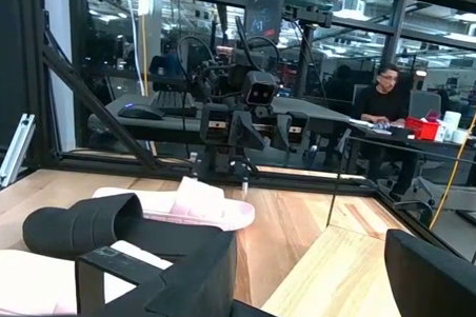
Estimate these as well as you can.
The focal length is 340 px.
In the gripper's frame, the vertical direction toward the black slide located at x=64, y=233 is down.
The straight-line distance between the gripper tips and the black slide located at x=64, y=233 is 39.3cm.
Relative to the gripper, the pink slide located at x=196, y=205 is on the left.
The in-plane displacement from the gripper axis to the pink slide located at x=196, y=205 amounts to 14.1cm left and 15.2cm down.
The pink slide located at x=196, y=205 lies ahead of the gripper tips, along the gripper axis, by 37.3cm.
